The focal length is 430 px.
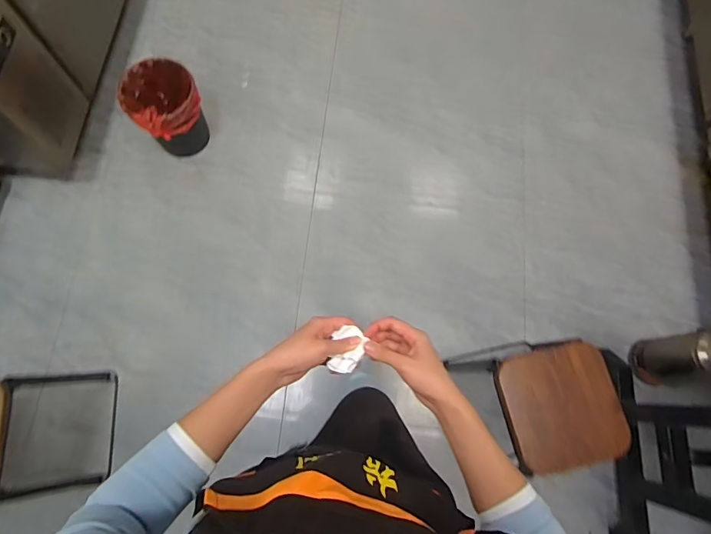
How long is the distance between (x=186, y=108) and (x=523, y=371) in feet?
4.264

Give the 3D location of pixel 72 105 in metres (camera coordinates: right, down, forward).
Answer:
(-0.899, -0.514, 1.379)

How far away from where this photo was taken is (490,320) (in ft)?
5.024

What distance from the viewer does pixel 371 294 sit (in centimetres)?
149.6

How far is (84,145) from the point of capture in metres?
1.641

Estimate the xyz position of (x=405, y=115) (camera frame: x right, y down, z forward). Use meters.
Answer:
(0.201, -0.612, 1.751)

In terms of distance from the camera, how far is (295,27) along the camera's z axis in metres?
1.813

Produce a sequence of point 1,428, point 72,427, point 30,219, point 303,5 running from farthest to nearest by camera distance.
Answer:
point 303,5, point 30,219, point 72,427, point 1,428

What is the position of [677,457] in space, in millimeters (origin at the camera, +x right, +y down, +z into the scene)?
(791, 467, 1068)

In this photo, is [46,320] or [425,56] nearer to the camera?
[46,320]

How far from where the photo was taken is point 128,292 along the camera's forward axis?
1484mm

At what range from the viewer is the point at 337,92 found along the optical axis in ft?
5.710

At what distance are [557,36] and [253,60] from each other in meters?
1.278

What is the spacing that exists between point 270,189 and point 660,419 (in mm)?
1400

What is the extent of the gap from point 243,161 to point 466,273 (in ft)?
3.038

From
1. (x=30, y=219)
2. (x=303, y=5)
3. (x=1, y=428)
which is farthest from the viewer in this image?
(x=303, y=5)

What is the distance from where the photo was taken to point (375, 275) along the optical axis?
1598mm

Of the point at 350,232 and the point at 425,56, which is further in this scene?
the point at 425,56

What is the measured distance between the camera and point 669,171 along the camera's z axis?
1629 mm

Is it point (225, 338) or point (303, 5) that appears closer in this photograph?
point (225, 338)

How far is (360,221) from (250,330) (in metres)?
0.560

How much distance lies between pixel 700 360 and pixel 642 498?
1.358 ft

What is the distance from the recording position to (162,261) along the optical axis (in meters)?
1.530
